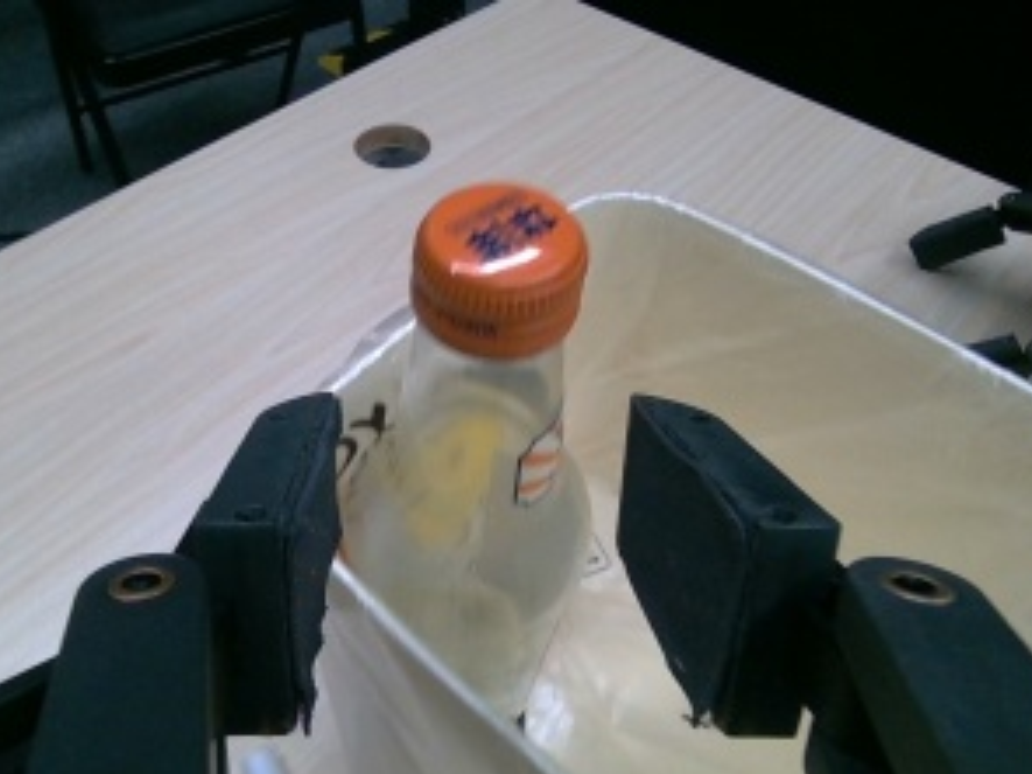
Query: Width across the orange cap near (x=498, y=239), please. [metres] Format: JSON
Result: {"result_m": 0.027}
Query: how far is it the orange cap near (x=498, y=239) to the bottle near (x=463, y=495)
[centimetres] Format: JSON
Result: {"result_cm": 5.4}
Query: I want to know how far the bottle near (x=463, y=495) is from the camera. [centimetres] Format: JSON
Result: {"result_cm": 15.0}
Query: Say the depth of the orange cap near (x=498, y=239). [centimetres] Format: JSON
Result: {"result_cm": 11.8}
